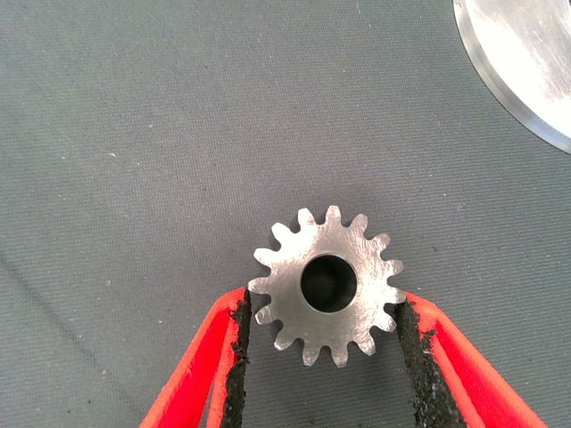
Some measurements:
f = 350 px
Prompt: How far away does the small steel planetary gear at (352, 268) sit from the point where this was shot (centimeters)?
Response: 9.7cm.

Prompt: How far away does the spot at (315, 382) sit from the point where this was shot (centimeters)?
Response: 10.5cm.

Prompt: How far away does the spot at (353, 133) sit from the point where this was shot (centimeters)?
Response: 12.2cm.

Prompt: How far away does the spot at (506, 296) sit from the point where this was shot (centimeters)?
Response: 11.8cm.

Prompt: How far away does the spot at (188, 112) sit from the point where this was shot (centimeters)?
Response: 11.6cm.

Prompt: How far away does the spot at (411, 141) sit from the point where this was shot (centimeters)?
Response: 12.4cm.

